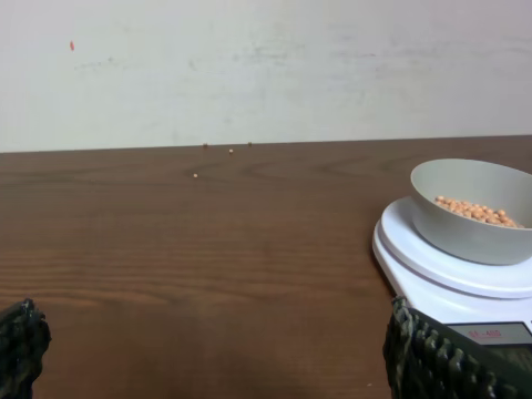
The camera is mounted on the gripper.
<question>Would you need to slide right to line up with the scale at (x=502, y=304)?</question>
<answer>Yes.</answer>
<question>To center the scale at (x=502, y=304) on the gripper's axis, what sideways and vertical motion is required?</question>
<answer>Right: 22.0 centimeters, down: 12.2 centimeters.</answer>
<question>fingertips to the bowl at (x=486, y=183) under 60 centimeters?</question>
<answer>Yes.</answer>
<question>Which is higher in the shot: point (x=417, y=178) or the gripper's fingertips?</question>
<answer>Point (x=417, y=178).</answer>
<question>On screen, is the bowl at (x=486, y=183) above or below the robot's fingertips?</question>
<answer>Above.</answer>
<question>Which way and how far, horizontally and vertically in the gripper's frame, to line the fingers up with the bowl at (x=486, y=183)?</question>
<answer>Right: 25.9 centimeters, down: 6.6 centimeters.</answer>
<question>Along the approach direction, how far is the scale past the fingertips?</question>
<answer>Around 14.2 centimeters.</answer>
